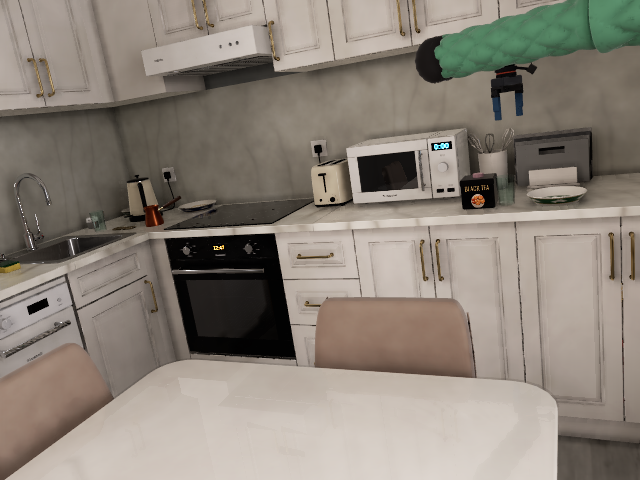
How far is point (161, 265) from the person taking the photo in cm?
265.5

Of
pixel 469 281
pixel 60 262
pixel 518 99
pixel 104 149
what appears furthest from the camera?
pixel 104 149

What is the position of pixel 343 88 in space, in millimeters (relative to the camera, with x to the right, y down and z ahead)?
(114, -733, 2644)

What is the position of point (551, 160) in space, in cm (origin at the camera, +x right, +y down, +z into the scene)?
(93.9, -32.3, 221.8)

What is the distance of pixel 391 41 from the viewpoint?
2.170 metres

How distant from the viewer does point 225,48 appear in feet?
7.639

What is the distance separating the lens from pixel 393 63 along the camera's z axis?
2.518 meters

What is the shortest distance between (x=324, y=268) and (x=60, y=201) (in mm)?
1524

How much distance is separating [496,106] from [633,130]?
33.00 inches

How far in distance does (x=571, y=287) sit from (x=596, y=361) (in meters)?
0.293

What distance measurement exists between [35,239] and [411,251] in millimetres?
1777

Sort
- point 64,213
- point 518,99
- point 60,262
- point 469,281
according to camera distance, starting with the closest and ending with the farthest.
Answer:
point 518,99 → point 469,281 → point 60,262 → point 64,213

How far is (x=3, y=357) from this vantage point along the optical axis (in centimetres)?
190.1

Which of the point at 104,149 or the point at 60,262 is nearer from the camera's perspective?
the point at 60,262

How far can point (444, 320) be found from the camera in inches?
49.50

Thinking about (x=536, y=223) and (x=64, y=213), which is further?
(x=64, y=213)

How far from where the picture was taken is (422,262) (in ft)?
6.828

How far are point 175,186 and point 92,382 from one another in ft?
6.460

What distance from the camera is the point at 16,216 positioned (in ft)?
8.636

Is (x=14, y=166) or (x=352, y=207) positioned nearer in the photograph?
(x=352, y=207)

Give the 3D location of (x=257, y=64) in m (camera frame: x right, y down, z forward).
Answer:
(-0.309, -0.868, 2.704)

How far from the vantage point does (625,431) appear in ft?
6.580

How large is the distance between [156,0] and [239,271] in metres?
1.319
